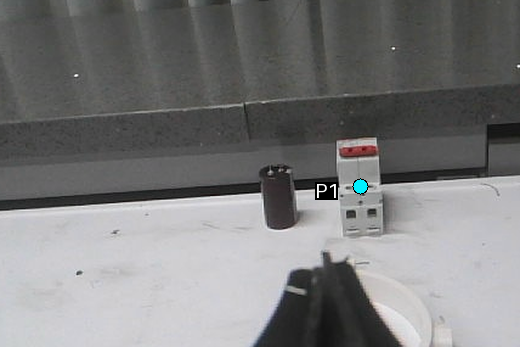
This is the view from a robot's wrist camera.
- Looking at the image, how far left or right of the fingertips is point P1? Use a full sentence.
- Laterally, point P1 lies away from the gripper tips by 3.3 centimeters right.
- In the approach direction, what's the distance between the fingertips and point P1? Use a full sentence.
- In the pointing direction, the distance still to close between the jaws and point P1 is 35.9 centimeters.
